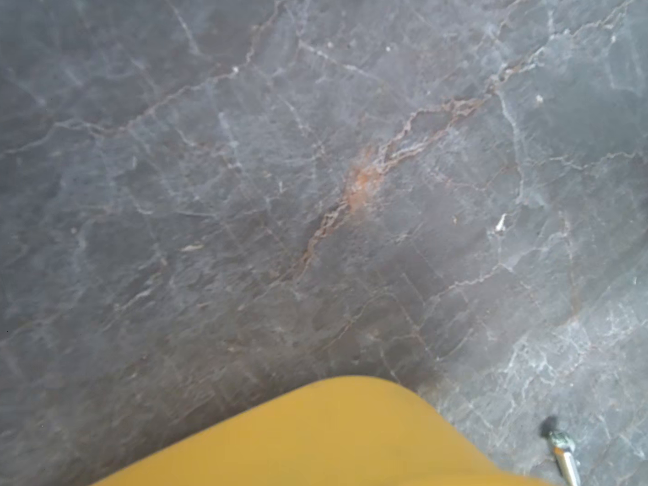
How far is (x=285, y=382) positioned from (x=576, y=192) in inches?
5.19

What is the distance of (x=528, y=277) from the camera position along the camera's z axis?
0.11m

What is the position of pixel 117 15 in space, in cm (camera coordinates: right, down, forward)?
(-5.5, -5.8, 9.0)

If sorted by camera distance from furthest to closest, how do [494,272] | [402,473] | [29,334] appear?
[494,272] → [29,334] → [402,473]

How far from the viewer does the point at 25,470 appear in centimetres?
9.0

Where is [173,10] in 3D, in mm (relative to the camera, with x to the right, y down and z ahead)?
(-42, -61, 92)

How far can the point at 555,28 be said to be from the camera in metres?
0.11

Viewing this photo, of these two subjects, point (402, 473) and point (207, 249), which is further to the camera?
point (207, 249)

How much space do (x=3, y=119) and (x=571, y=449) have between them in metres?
0.21

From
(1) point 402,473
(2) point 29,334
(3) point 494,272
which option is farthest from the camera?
(3) point 494,272

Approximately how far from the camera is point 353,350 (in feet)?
0.34

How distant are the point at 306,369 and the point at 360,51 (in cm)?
9.9

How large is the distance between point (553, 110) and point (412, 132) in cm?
6.2

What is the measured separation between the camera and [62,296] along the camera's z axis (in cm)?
9.0

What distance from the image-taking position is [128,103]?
0.299ft

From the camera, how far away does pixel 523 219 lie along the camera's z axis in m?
0.11

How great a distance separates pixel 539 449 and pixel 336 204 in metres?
0.12

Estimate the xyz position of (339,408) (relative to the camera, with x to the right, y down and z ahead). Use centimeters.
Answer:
(0.5, 4.2, 8.2)

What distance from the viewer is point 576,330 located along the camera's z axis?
0.385ft

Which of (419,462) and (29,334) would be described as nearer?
(419,462)

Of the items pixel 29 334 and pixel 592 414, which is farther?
pixel 592 414

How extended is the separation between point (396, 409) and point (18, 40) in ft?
0.44

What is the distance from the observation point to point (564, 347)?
0.12 meters
